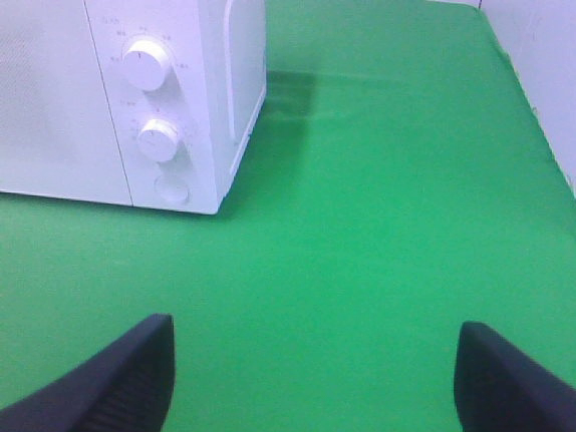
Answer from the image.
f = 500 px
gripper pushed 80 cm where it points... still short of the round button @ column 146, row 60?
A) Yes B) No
B) No
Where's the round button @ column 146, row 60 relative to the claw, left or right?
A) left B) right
A) left
